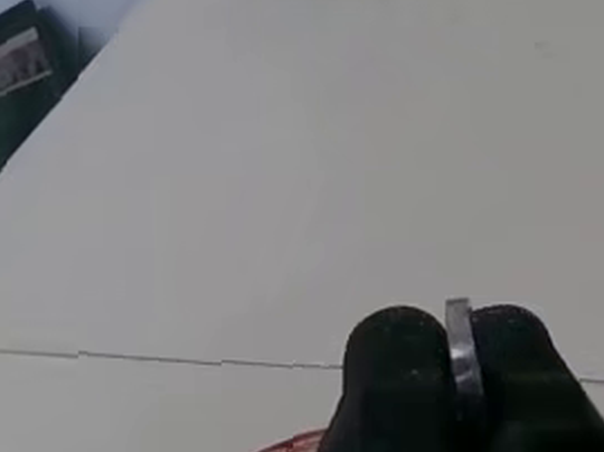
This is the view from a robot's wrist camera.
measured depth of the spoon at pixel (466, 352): 0.09 metres
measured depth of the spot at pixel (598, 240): 0.24 metres
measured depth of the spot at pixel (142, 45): 0.71 metres
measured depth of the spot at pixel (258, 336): 0.31 metres
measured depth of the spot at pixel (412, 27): 0.41 metres
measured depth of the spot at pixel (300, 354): 0.29 metres
